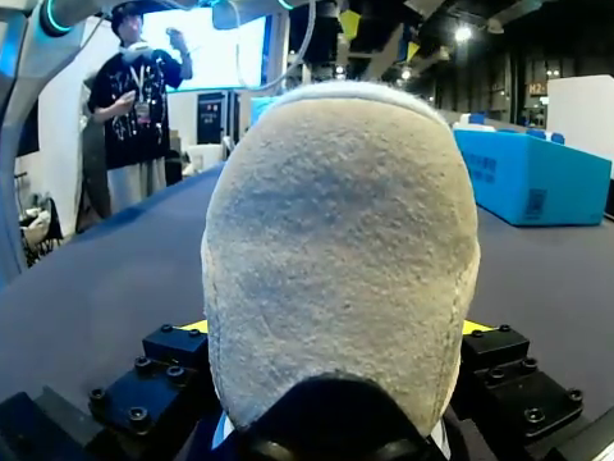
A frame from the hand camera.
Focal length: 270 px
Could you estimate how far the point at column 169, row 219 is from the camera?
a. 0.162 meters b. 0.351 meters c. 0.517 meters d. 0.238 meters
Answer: b
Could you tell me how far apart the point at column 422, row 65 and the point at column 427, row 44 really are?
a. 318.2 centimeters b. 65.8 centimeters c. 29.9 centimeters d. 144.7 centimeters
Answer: b
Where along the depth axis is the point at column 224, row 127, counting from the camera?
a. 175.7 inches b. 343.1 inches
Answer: a
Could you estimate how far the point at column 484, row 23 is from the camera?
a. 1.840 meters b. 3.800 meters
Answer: b
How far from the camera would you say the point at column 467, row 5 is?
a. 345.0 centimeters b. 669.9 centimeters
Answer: a
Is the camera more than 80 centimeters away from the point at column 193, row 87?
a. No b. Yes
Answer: b
